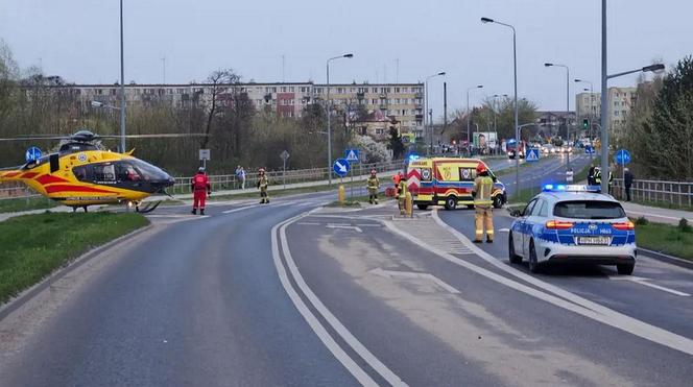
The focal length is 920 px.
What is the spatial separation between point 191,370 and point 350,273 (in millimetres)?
8625

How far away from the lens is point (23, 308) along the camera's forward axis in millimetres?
12742

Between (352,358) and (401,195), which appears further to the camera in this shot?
(401,195)

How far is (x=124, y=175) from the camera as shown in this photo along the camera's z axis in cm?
3475

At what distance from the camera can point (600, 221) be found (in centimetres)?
1647

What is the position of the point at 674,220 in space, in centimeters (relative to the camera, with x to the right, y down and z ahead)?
(1140, 94, 3195)

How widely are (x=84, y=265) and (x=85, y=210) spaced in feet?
59.5

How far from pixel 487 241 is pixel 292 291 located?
10.7 metres

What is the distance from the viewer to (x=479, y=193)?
22766 millimetres

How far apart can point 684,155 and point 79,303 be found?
42.8 metres

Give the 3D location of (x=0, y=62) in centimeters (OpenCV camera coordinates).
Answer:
(-2348, -893, 6247)

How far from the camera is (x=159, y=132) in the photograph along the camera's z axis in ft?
249

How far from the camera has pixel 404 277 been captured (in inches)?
652

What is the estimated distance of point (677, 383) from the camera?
806 cm

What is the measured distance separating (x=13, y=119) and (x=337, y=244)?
47294 millimetres

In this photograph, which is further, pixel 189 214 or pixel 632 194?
pixel 632 194

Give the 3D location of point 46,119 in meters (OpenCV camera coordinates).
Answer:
(-22.58, -5.58, 69.25)

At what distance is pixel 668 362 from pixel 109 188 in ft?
93.5

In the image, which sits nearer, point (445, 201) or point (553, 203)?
point (553, 203)

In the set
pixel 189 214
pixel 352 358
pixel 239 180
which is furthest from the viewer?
pixel 239 180

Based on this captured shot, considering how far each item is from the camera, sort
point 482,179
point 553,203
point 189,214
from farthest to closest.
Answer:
1. point 189,214
2. point 482,179
3. point 553,203

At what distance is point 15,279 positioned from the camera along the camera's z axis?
46.8 ft

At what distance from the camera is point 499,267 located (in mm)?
18359
